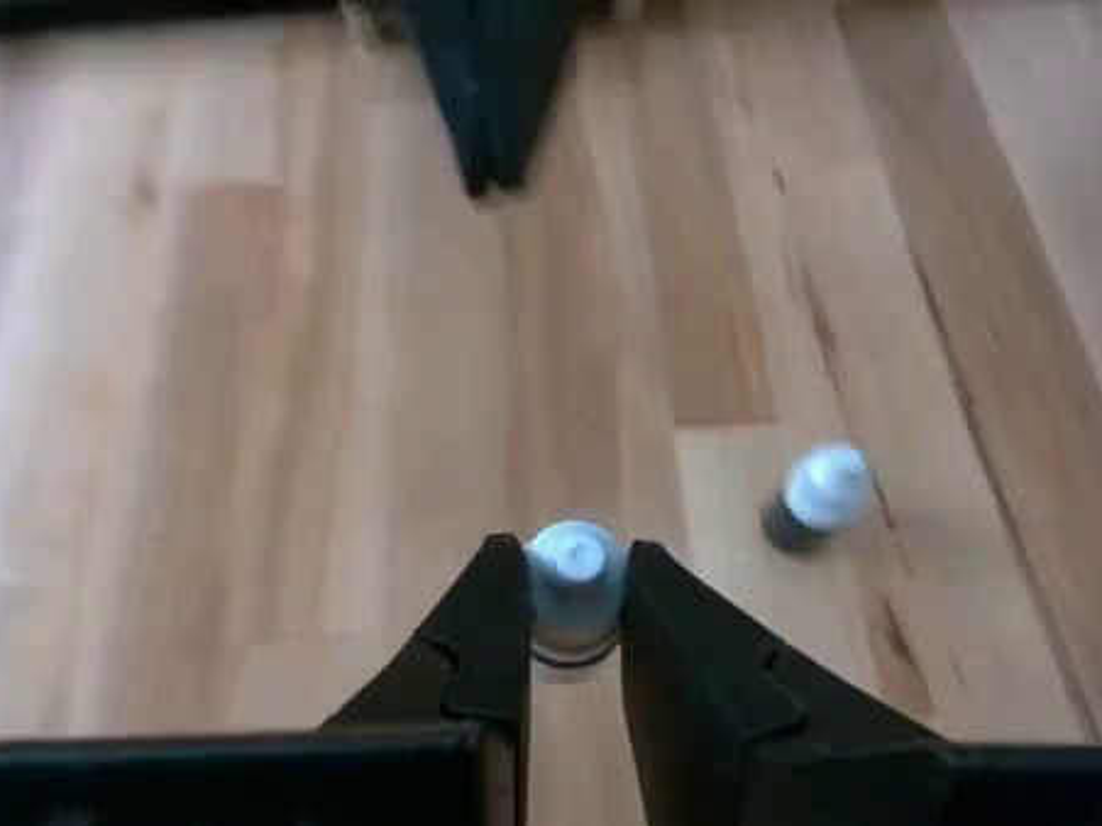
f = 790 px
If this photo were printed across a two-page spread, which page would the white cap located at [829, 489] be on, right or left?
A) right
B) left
A)
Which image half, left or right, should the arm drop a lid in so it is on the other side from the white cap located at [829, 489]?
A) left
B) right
A)
